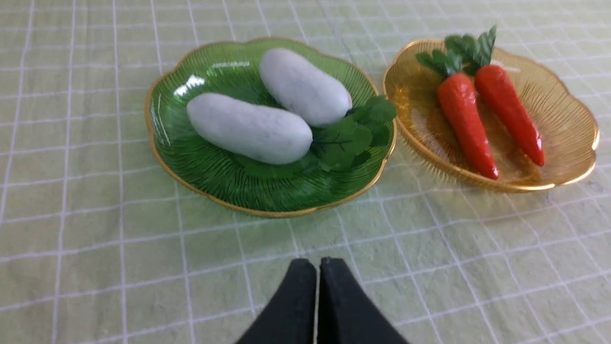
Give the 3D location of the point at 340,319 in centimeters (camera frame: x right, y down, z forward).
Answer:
(0.7, 2.8, 8.4)

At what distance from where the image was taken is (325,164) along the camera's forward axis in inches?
17.79

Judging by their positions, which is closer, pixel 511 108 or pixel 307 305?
pixel 307 305

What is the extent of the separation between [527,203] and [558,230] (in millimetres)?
39

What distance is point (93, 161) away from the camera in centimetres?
43.3

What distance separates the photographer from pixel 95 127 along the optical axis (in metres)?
0.460

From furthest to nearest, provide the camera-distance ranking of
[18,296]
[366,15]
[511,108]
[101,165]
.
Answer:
[366,15]
[511,108]
[101,165]
[18,296]

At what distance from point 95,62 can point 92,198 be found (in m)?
0.196

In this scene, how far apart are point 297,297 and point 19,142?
441 mm

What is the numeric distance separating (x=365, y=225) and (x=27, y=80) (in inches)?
15.48

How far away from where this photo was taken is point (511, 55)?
0.589 meters

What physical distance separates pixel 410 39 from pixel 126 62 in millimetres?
387

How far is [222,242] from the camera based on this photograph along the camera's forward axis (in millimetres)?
394

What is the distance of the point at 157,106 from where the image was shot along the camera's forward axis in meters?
0.443

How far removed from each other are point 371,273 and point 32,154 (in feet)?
1.098

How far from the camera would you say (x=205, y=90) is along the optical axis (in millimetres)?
497

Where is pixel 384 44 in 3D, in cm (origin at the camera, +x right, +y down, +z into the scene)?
(11.1, -17.9, 63.2)

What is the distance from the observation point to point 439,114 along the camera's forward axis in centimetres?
54.8

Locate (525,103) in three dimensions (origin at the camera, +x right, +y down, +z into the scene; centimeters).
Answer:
(28.5, -8.9, 58.1)

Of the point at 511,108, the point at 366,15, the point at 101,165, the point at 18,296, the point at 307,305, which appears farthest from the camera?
the point at 366,15

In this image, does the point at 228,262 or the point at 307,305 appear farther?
the point at 228,262

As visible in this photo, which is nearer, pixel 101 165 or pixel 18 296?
pixel 18 296

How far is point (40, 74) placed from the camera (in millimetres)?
498
